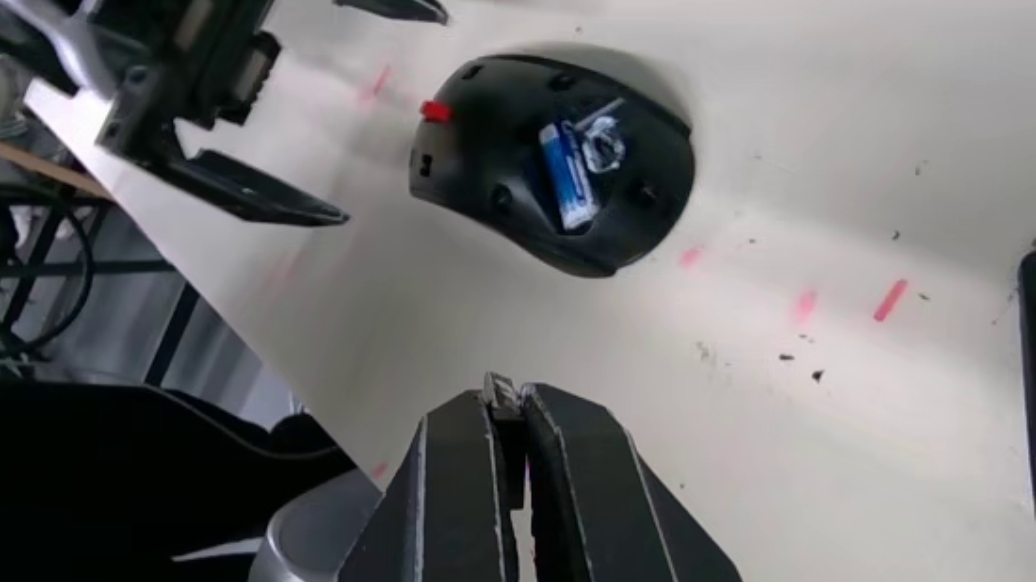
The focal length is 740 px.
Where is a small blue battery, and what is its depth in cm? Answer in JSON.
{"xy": [560, 145], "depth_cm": 21.8}
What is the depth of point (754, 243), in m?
0.201
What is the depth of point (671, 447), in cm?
20.4
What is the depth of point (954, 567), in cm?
15.8
